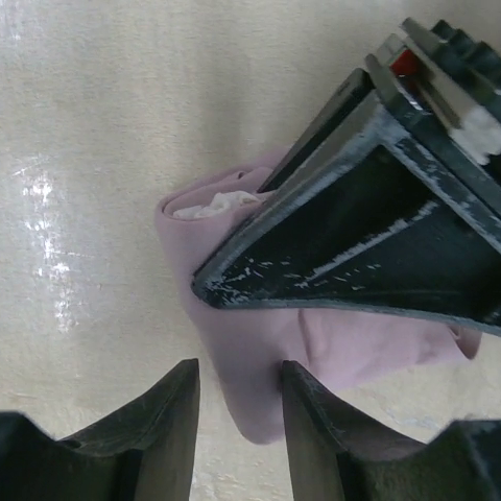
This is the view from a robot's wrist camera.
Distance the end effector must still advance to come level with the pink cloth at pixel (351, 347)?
2.3 cm.
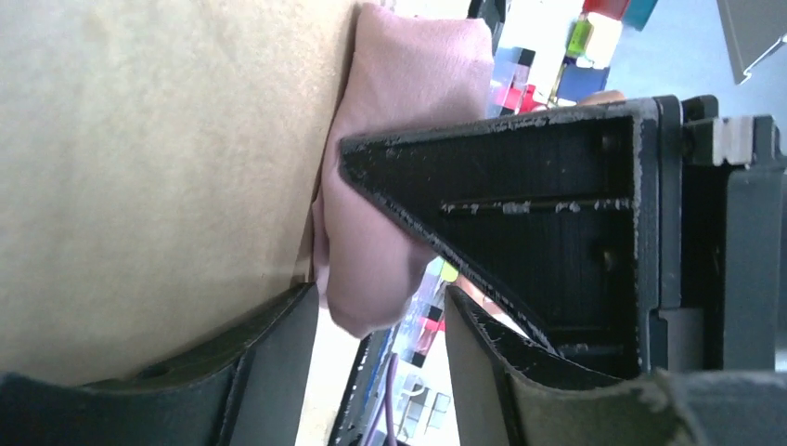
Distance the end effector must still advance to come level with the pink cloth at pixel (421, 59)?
3.0 cm.
